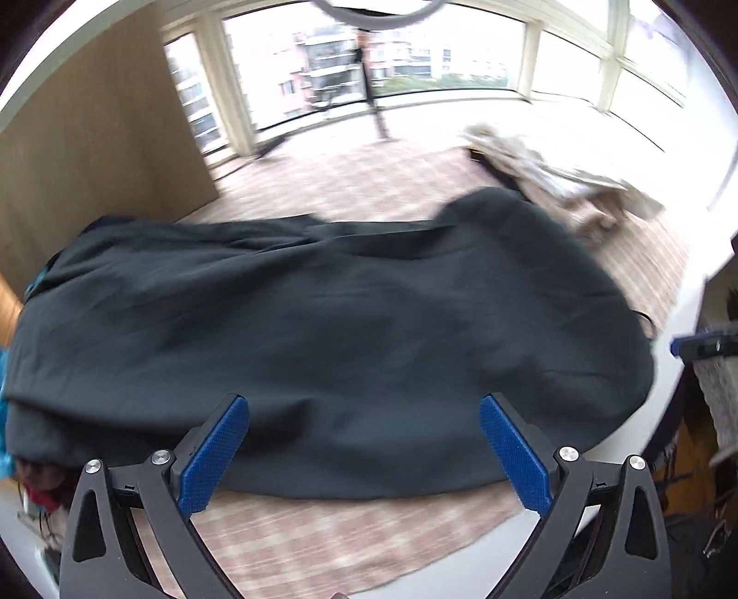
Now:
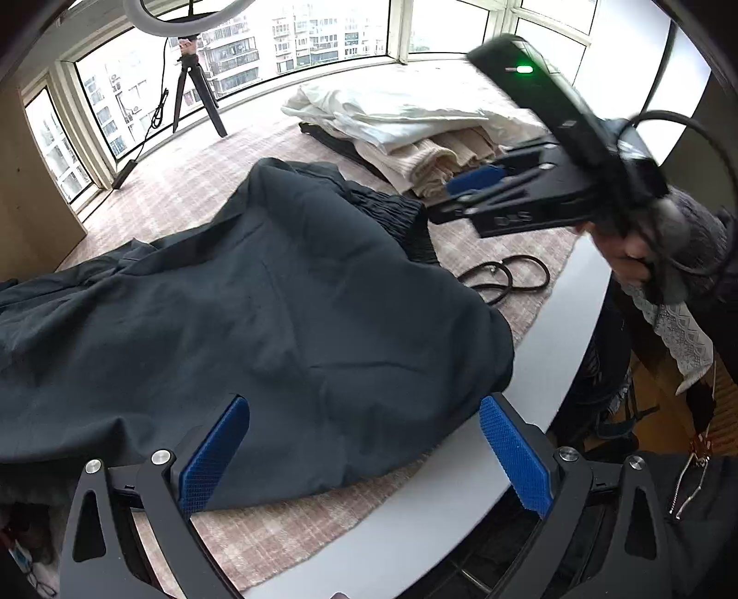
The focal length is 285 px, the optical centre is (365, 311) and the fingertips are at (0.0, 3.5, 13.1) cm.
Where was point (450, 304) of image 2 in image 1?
[640, 337]
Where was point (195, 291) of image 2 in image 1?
[413, 285]
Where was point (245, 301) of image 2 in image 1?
[474, 305]
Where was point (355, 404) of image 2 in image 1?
[571, 402]
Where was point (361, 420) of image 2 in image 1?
[571, 415]
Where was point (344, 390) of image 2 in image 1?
[567, 391]
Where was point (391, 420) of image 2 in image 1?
[594, 415]
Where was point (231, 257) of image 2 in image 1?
[450, 262]
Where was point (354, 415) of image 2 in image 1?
[567, 411]
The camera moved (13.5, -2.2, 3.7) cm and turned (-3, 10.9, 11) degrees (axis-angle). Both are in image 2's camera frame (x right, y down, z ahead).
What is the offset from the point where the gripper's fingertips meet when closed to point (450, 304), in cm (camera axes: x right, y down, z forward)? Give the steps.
Match in image 1: (640, 337)
Lens distortion: too large to triangulate
Depth ≈ 16.7 cm
Right of the camera ≈ 5.2 cm
Down from the camera ≈ -0.4 cm
From the fingertips = (right, down, depth) − fingertips = (5.2, -0.4, 16.7) − (0.0, 3.5, 13.1) = (5.2, -3.9, 3.6) cm
Between the fingers? no
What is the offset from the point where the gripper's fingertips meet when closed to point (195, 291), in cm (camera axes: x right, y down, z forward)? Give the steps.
Match in image 1: (413, 285)
Lens distortion: too large to triangulate
Depth ≈ 21.2 cm
Right of the camera ≈ -14.5 cm
Down from the camera ≈ -1.7 cm
From the fingertips = (right, down, depth) − fingertips = (-14.5, -1.7, 21.2) − (0.0, 3.5, 13.1) = (-14.5, -5.2, 8.1) cm
Between the fingers? no
